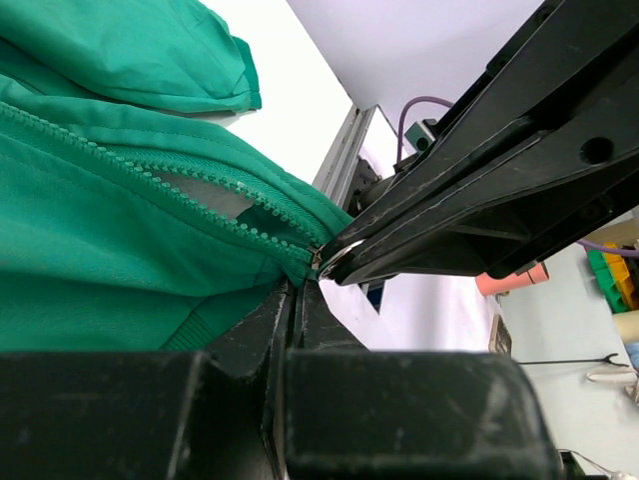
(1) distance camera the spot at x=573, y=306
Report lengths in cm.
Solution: About 269 centimeters
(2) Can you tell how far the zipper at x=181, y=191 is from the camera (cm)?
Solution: About 16 centimeters
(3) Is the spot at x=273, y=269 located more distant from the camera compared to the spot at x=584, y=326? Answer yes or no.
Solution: No
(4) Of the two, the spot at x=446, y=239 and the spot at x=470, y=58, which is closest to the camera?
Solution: The spot at x=446, y=239
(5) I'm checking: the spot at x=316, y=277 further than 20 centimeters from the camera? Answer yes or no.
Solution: No
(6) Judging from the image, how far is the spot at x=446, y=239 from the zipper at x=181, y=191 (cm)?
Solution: About 10 centimeters
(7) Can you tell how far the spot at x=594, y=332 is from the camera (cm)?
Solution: About 250 centimeters
